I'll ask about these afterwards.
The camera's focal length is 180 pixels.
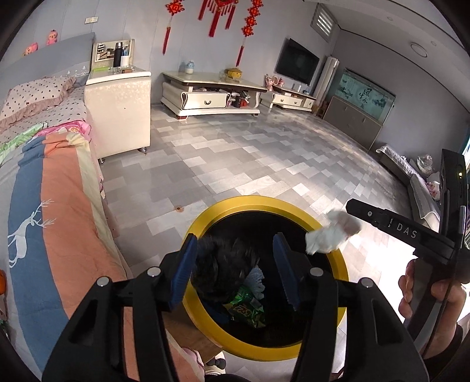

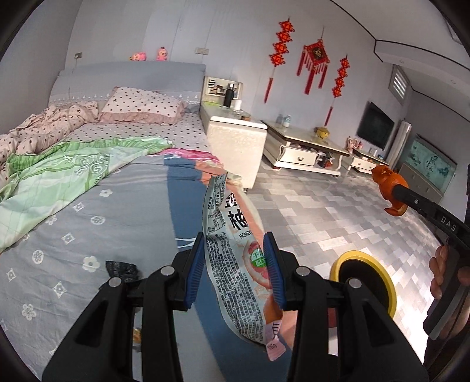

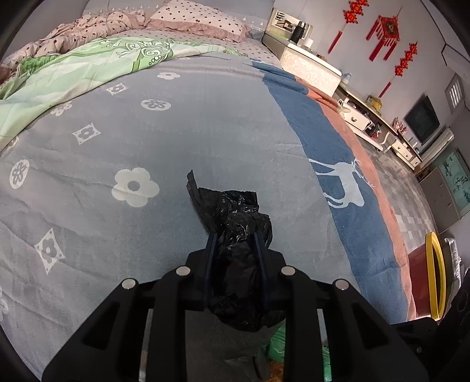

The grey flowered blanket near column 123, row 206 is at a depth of 0.5 ft.
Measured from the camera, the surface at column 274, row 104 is 1.1 ft away.
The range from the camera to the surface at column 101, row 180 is 0.5 ft.
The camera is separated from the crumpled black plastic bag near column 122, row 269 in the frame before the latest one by 1.0 ft.
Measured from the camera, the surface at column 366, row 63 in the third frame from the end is 9.4 ft away.
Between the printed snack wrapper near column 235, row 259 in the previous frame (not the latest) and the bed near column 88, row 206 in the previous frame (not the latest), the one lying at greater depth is the bed.
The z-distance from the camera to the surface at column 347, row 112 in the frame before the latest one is 8.8 ft.
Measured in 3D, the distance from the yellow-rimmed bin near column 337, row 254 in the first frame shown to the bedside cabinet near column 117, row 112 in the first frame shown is 4.2 ft.
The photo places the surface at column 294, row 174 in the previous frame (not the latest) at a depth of 7.3 ft.
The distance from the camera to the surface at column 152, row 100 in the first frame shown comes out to 6.6 ft.
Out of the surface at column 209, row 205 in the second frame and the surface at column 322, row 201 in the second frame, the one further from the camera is the surface at column 322, row 201 in the second frame.
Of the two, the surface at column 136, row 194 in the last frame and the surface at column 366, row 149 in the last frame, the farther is the surface at column 366, row 149 in the last frame.
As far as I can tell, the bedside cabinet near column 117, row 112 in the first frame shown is 2.9 ft from the camera.
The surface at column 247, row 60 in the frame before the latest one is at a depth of 6.2 ft.
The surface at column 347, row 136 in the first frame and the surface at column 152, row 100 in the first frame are 13.7 ft apart.
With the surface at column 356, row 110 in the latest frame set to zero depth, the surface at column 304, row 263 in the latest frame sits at -4.7 ft.
